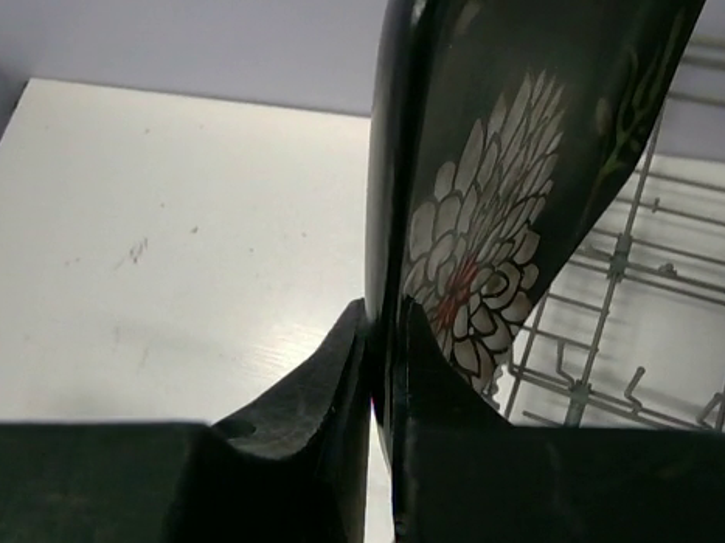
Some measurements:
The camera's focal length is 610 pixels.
Seen from the camera, point column 690, row 146 lies at a depth of 440 mm.
The estimated depth of point column 306, row 449 from the camera is 65 mm.
As the crow flies, point column 690, row 146 to point column 306, row 449 is 467 mm.
The z-distance from the camera to point column 131, row 3 is 502 mm.
In this image, the depth of point column 345, row 273 is roughly 535 mm.
